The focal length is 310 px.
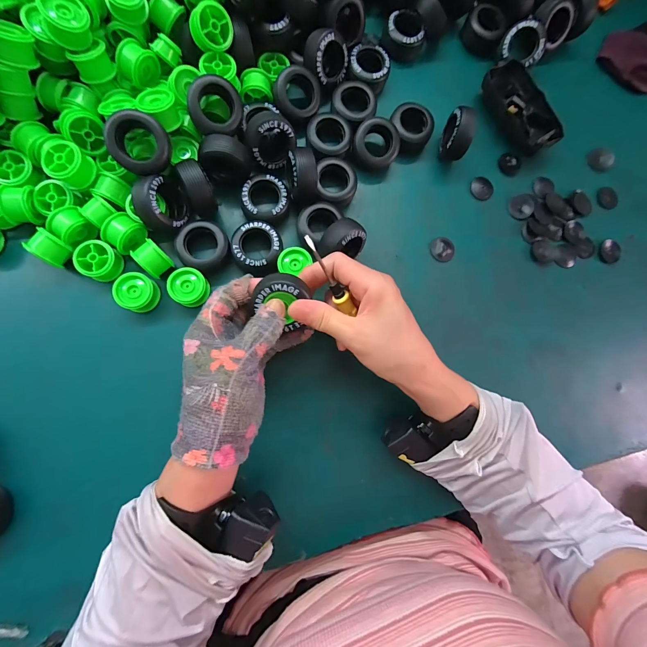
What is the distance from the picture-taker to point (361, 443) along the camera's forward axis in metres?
0.316

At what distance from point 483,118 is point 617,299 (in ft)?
0.872

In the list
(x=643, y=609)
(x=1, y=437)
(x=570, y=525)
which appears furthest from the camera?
(x=1, y=437)

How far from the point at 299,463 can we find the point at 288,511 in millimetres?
44

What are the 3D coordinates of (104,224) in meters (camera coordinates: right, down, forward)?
(-0.193, -0.088, 0.275)

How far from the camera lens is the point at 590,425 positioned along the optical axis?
0.346 m

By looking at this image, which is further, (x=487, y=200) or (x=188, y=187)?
(x=487, y=200)

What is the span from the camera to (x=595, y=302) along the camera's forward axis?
367mm

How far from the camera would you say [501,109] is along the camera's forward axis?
0.365m

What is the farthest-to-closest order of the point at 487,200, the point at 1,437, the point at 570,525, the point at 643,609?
the point at 487,200
the point at 1,437
the point at 570,525
the point at 643,609

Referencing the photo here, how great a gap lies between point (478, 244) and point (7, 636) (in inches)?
22.03

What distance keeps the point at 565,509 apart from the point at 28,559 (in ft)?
1.495

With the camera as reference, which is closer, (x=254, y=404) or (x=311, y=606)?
(x=254, y=404)

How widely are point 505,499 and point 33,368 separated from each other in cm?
44.5

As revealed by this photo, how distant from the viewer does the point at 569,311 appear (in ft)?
1.186

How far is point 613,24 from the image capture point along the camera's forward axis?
40.8cm

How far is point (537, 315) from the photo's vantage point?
35.8cm

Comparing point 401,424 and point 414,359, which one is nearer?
point 414,359

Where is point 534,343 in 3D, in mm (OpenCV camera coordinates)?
(244, 23, 359)

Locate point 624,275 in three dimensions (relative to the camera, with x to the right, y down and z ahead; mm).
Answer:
(359, -57, 371)

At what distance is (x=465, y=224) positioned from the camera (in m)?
0.358

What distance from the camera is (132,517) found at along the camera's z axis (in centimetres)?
21.3

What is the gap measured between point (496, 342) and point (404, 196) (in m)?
0.196
